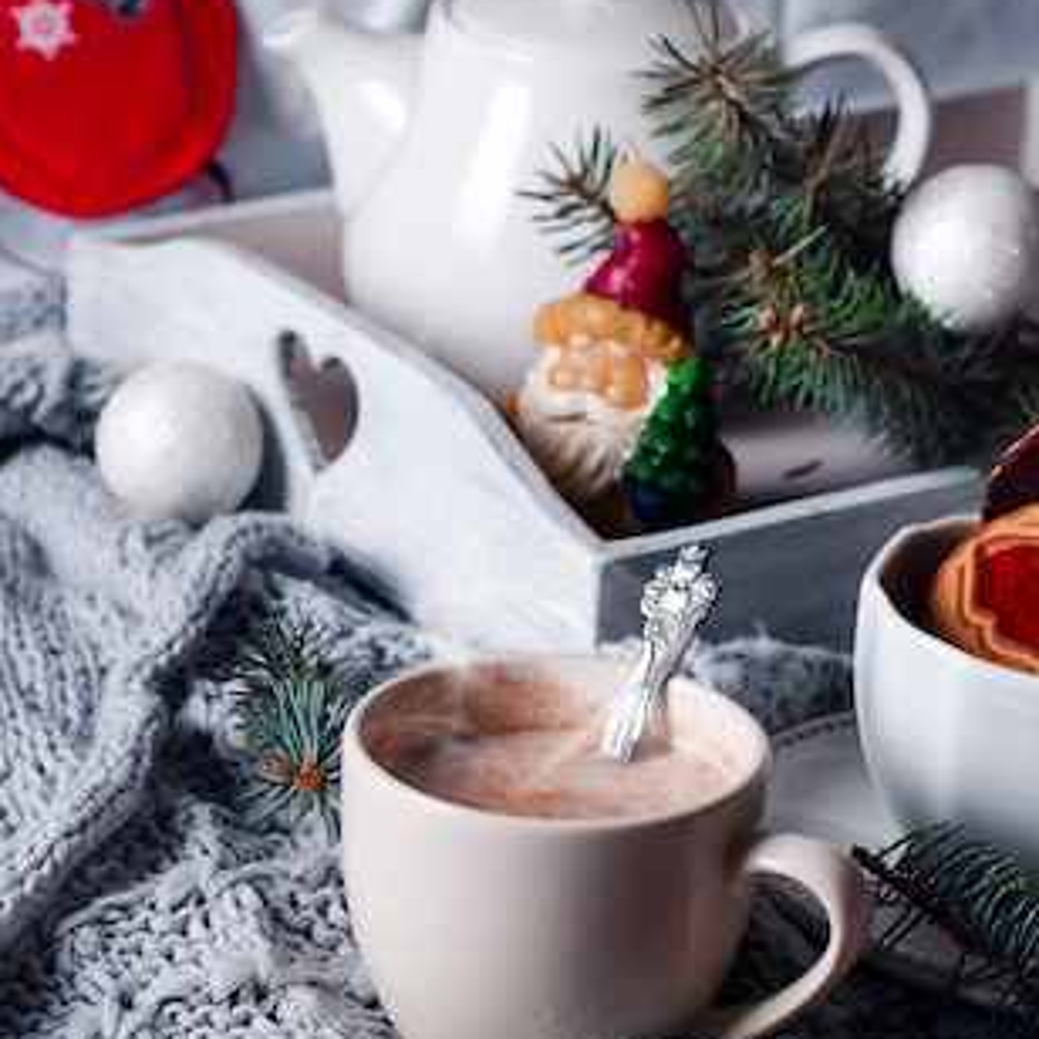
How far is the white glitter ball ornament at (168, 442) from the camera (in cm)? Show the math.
Edge pixels: (93, 442), (265, 442)
Real span across the view ≈ 6.4 cm
Apparent span = 265 − 93 = 172 px
Focal length ≈ 2660 px
Depth = focal length × real span ÷ apparent span = 2660 × 6.4 ÷ 172 = 99.0 cm
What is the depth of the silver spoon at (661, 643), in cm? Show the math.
Edge pixels: (705, 545), (601, 756)
Real span across the view ≈ 6.2 cm
Apparent span = √((705 − 601)² + (756 − 545)²) = 235 px
Depth = focal length × real span ÷ apparent span = 2660 × 6.2 ÷ 235 = 70.2 cm
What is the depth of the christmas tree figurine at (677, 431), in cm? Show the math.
Edge pixels: (685, 357), (685, 526)
Real span across the view ≈ 5.8 cm
Apparent span = 526 − 357 = 169 px
Depth = focal length × real span ÷ apparent span = 2660 × 5.8 ÷ 169 = 91.3 cm
